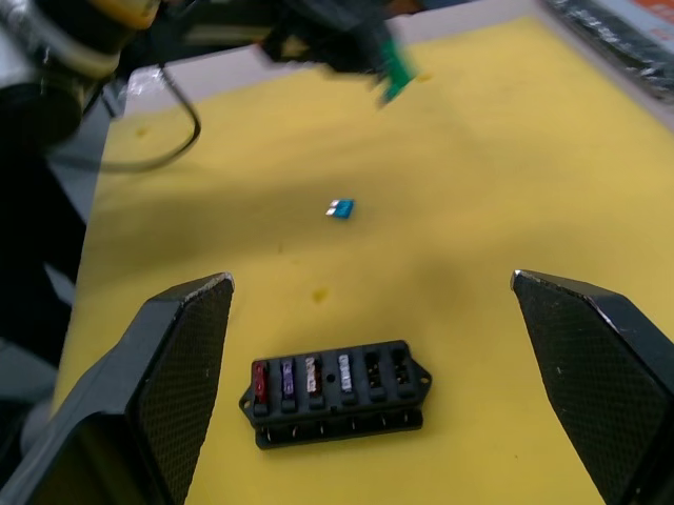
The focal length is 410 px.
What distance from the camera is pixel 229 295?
10.4 centimetres

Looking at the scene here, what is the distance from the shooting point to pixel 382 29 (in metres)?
0.161

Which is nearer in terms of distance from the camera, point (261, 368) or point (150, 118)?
point (261, 368)

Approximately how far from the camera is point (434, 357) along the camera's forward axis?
9.79 inches

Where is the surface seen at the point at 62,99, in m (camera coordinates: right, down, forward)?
(-0.177, -0.099, 0.265)

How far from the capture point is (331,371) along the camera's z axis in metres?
0.222

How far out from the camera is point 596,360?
2.82 inches

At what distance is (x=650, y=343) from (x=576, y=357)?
0.048 ft

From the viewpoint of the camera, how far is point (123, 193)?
0.376 meters

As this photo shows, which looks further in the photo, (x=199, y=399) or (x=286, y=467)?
(x=286, y=467)

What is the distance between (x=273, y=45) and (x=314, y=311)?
0.159 m

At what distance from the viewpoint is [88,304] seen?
30.6 centimetres

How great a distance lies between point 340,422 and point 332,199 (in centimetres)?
17.9

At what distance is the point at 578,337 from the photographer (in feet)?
0.253

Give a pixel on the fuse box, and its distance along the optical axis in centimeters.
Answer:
(339, 392), 21.4 centimeters

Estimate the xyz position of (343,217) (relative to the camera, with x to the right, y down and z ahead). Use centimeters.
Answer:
(0.5, -2.7, 32.4)

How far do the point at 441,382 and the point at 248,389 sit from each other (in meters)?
0.111
